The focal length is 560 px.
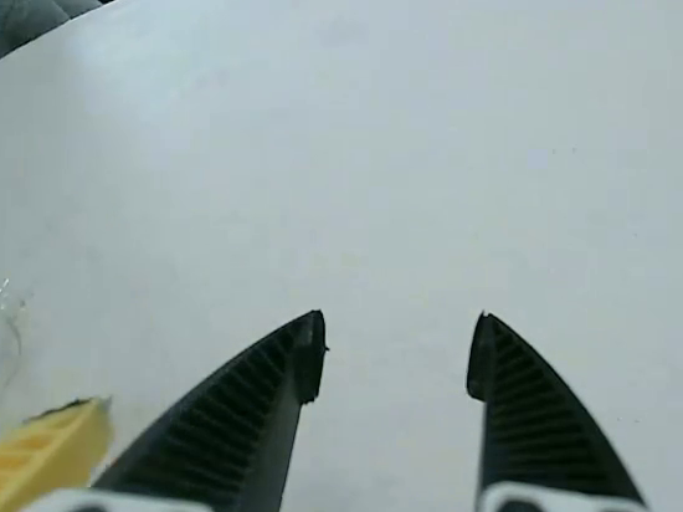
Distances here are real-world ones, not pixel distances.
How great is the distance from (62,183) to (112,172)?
3.1 centimetres

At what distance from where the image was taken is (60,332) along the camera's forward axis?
10.69 inches

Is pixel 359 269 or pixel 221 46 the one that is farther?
pixel 221 46

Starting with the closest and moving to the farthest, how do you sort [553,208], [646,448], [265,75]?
[646,448] < [553,208] < [265,75]

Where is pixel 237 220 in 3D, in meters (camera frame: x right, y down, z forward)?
(-0.056, -0.019, 0.305)

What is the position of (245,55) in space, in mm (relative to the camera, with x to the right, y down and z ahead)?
(-70, -147, 417)

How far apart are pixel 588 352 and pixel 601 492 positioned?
15.7cm

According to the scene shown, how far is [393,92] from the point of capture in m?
0.357

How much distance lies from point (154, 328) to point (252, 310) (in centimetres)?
4.7

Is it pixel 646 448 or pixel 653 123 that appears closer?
pixel 646 448

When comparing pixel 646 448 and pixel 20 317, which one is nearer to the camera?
pixel 646 448

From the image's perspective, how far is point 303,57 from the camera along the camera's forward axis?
1.314 feet

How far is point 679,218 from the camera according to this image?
263 millimetres

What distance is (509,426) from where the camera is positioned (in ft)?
0.320

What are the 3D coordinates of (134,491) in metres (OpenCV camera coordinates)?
(-0.030, 0.034, 0.083)

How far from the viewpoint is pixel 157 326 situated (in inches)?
10.46

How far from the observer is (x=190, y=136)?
36.5 cm

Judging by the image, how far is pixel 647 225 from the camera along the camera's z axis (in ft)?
0.862

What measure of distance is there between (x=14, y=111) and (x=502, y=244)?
0.360m

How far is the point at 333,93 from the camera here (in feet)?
1.202

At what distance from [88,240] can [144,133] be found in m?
0.094

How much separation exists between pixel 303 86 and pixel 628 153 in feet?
0.672

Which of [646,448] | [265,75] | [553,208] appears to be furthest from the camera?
[265,75]
